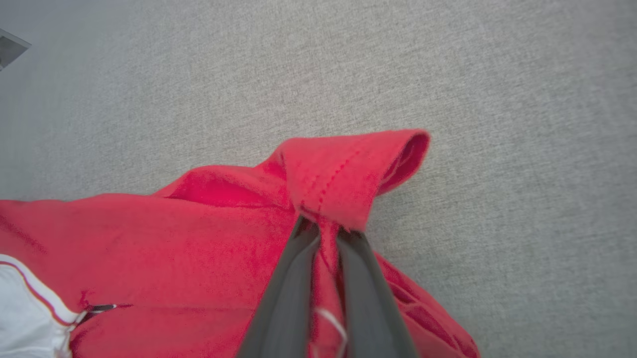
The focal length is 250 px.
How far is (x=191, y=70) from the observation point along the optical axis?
0.191 metres

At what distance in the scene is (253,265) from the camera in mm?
140

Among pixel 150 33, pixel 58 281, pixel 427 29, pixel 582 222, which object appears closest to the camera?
pixel 582 222

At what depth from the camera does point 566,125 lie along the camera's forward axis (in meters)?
0.114

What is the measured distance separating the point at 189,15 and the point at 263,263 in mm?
219

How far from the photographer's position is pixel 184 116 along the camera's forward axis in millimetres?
183

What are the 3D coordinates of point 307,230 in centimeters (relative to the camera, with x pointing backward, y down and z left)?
(-8.4, 1.8, 0.4)

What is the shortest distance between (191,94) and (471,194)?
0.200 meters

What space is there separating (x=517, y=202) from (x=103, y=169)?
29.1 centimetres

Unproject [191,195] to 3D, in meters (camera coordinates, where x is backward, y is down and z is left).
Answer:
(-0.162, 0.012, 0.084)

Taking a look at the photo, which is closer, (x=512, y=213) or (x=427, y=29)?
(x=512, y=213)

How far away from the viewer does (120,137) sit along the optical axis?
20.1cm

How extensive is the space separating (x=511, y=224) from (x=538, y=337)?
0.172 feet

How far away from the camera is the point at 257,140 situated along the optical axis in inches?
6.32

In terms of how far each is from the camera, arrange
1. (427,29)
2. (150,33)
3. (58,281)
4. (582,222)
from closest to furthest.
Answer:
(582,222) < (427,29) < (58,281) < (150,33)

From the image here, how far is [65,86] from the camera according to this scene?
25.0cm

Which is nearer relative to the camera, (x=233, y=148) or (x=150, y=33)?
(x=233, y=148)

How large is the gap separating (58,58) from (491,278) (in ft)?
1.543

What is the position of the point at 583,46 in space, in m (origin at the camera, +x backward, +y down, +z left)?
(-0.117, -0.069, -0.138)

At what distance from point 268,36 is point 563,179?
195 millimetres

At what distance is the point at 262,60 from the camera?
0.563ft

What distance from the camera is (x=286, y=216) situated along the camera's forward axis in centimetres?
13.6

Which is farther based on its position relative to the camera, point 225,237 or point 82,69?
point 82,69
